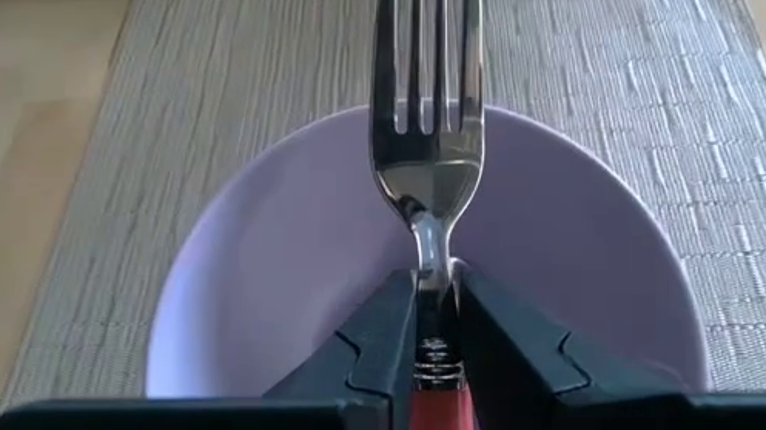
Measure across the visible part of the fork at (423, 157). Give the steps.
Real size ≈ 2.4 cm
Opposite edges: (372, 157), (483, 157)
Size in the image = 483 − 372 = 111 px
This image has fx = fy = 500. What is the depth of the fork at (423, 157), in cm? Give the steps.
Depth = focal length × real size / size in the image = 500 × 2.4 / 111 = 10.8 cm
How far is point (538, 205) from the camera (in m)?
0.162
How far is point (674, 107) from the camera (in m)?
0.240
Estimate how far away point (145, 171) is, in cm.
25.6
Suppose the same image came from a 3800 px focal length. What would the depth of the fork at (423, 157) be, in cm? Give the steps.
Depth = focal length × real size / size in the image = 3800 × 2.4 / 111 = 82.2 cm
